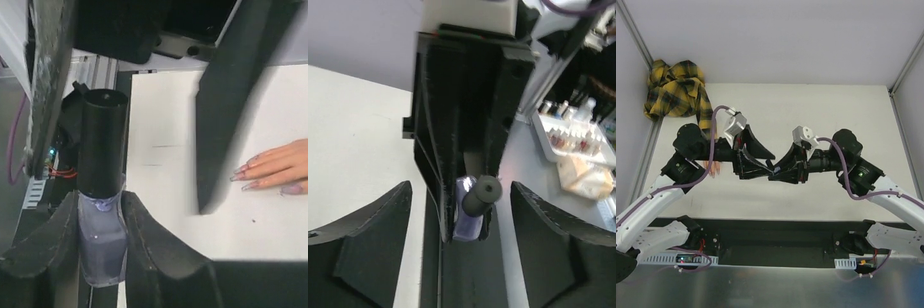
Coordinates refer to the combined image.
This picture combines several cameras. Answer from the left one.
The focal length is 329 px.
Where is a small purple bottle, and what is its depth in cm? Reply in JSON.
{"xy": [103, 246], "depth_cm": 11.0}
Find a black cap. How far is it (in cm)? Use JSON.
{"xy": [103, 137], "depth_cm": 10.0}
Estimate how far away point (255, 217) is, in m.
0.468
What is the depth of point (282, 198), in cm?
48.0
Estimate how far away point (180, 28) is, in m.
0.156
